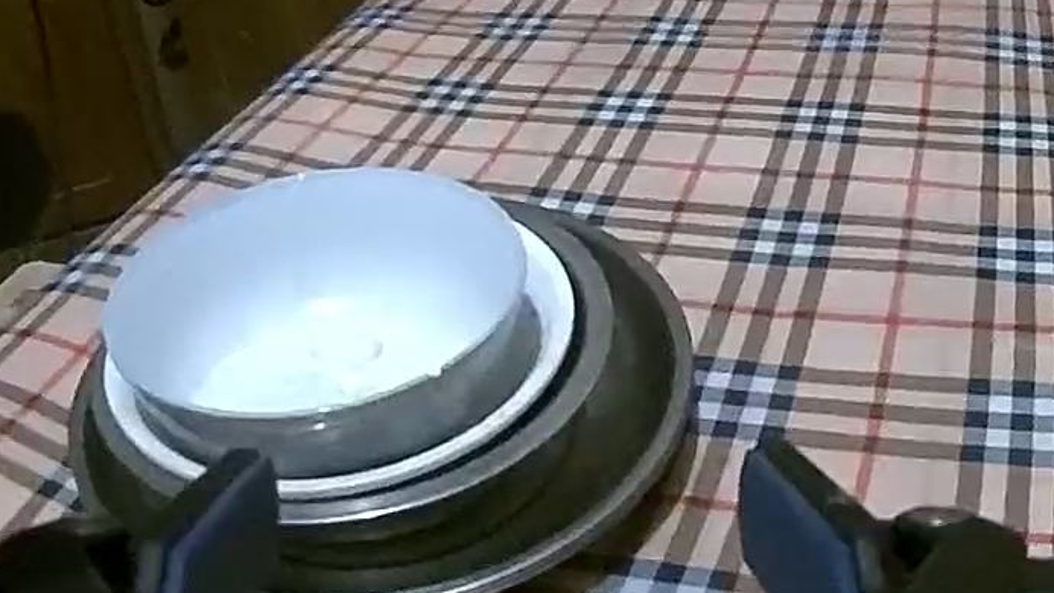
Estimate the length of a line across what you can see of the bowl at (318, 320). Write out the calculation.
True size ≈ 12.6 cm
Edges: (118, 369), (525, 277)
Apparent size = √((525 − 118)² + (369 − 277)²) = 417 px
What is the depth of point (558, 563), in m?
0.308
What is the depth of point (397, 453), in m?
0.306
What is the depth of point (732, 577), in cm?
31.8
